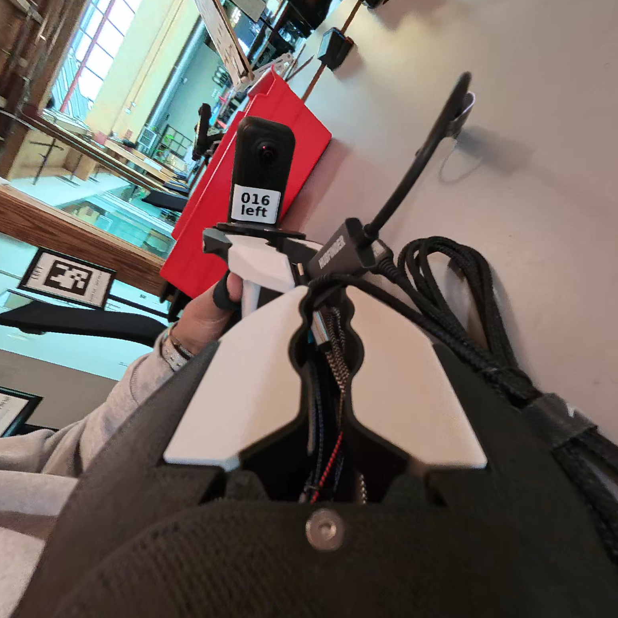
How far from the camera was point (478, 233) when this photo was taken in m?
0.165

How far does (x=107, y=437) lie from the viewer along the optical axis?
341 millimetres

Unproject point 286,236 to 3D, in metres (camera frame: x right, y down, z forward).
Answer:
(-0.017, -0.057, 0.253)

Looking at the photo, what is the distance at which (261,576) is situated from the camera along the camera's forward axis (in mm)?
46

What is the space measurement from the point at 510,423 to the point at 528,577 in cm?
3.2

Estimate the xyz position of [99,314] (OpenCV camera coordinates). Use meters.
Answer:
(-0.788, 0.019, 1.270)

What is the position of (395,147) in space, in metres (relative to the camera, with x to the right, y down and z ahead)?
(0.077, -0.141, 0.275)

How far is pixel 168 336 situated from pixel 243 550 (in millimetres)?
267

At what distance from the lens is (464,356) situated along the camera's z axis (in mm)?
124

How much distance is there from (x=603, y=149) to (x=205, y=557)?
0.194 meters

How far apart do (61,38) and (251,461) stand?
6.927 meters

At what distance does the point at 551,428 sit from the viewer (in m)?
0.096

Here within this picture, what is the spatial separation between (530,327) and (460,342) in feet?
0.091

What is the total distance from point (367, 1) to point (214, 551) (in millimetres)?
744

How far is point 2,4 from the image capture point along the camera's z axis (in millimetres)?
4149

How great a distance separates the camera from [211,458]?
66mm

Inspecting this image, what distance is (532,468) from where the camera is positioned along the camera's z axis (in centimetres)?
6.2

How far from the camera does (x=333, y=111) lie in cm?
47.1
